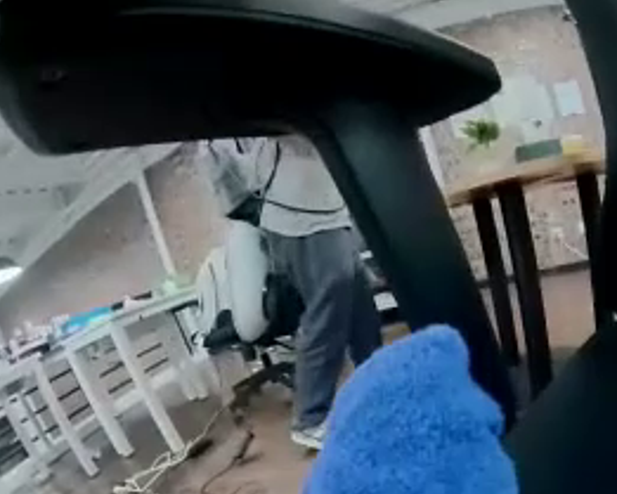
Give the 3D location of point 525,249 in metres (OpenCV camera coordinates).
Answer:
(0.570, -0.025, 0.868)

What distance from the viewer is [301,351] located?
1.114 m

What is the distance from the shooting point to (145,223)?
397.6 cm

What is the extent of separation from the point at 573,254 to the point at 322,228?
2.298 metres

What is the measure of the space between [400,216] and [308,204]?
92.7 cm

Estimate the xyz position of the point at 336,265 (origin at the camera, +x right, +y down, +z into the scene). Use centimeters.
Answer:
(8.3, 5.4, 108.7)

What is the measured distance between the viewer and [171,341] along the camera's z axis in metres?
2.416

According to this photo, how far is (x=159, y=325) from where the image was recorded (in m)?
2.409

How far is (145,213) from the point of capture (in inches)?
156.56

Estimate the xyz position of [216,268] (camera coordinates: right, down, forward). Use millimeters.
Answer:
(-457, 93, 1826)

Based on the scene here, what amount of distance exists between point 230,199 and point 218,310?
0.797 m

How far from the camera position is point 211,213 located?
386.6cm

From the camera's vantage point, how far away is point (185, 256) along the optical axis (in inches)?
158.50

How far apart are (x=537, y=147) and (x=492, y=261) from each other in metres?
0.470

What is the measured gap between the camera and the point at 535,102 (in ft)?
3.575

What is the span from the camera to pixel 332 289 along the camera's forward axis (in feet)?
3.531
